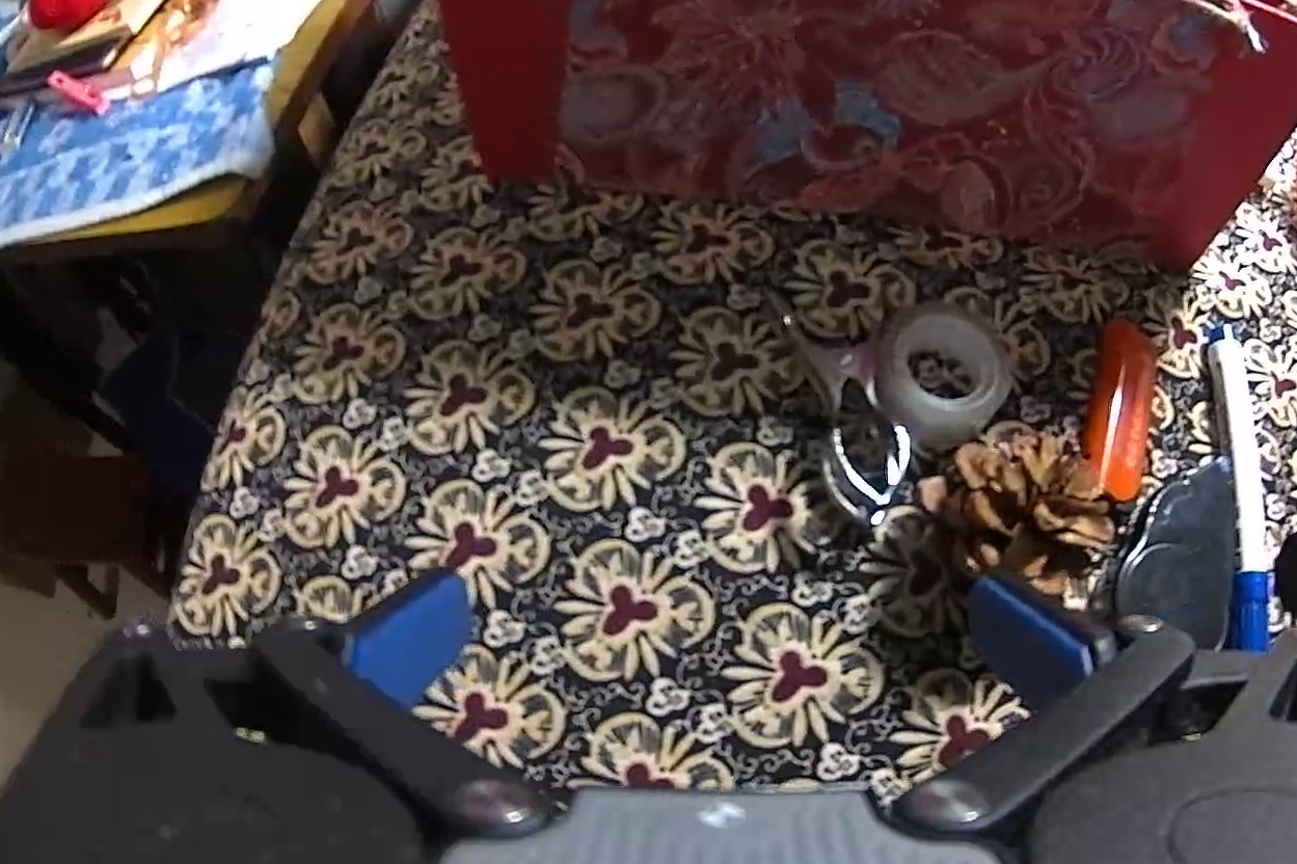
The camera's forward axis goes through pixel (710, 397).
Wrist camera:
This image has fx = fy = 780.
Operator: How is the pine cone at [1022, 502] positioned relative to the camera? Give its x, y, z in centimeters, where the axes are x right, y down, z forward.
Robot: [7.8, 2.9, 19.3]
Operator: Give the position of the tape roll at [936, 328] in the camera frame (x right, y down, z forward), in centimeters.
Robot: [6.7, -2.0, 24.3]
